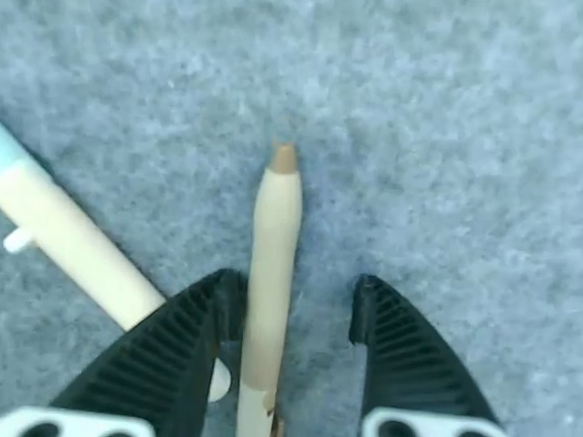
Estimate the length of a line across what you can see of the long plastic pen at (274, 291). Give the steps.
True span ≈ 1.0 cm
Edge pixels: (248, 289), (290, 293)
Apparent span = √((290 - 248)² + (293 - 289)²) = 42 px
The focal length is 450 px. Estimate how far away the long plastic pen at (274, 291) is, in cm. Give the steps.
Depth = focal length × true span / apparent span = 450 × 1.0 / 42 = 10.7 cm
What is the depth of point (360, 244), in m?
0.114
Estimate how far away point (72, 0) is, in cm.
8.9
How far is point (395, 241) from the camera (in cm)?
11.3
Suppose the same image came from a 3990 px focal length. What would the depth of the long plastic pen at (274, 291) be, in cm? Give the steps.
Depth = focal length × true span / apparent span = 3990 × 1.0 / 42 = 95.0 cm
